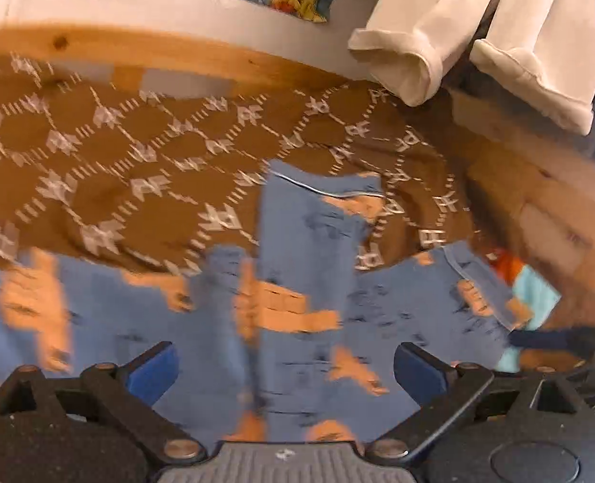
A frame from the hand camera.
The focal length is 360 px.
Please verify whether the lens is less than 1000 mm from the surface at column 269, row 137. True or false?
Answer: true
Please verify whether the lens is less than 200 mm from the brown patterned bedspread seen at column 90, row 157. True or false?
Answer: false
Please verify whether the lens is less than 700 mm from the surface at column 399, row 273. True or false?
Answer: true
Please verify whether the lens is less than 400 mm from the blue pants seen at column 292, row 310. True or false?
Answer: true
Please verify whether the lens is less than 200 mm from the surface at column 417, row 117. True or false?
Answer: false
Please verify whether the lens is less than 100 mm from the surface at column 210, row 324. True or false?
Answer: false
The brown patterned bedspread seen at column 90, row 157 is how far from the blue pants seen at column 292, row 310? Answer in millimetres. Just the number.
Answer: 261
